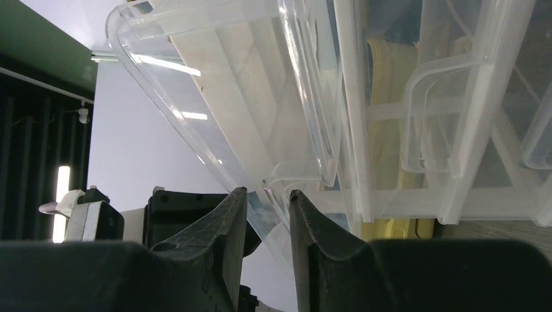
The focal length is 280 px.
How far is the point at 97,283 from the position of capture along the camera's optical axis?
3.1cm

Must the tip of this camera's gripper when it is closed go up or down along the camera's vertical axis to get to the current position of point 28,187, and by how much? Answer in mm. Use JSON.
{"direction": "down", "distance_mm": 205}

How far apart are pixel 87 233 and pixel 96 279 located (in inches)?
8.18

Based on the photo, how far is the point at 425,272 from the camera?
0.104ft

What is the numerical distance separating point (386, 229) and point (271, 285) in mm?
771

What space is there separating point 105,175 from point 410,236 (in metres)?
1.043

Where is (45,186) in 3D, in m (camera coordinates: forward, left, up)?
(2.323, 1.893, -0.229)

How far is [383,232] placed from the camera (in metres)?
0.375

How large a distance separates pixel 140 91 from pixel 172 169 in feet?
1.025

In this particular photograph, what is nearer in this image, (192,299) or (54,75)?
(192,299)

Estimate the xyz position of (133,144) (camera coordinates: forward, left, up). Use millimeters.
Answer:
(1034, 515, 55)

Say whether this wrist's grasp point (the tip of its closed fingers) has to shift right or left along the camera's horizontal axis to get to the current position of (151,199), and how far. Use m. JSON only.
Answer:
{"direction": "left", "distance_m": 0.106}

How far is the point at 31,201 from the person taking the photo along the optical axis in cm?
220.5

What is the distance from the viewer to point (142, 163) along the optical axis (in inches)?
40.68

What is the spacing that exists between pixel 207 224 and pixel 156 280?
5.1cm

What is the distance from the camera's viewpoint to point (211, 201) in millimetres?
261

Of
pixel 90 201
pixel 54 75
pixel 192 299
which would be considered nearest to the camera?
pixel 192 299

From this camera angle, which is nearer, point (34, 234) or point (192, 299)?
point (192, 299)

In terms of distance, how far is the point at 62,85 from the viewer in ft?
7.585

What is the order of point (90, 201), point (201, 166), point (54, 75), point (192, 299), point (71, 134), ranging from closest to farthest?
point (192, 299) → point (90, 201) → point (201, 166) → point (54, 75) → point (71, 134)

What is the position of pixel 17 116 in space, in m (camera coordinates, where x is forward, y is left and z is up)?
(2.109, 1.931, 0.325)

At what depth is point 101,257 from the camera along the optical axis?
0.033m

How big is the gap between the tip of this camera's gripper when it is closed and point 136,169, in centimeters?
101.6

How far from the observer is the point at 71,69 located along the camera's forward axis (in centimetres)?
227.7

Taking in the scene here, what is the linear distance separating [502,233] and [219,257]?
0.341 m

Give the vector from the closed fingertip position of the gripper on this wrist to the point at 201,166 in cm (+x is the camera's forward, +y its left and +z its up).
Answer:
(87.9, 25.7, -0.6)

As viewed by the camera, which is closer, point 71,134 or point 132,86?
point 132,86
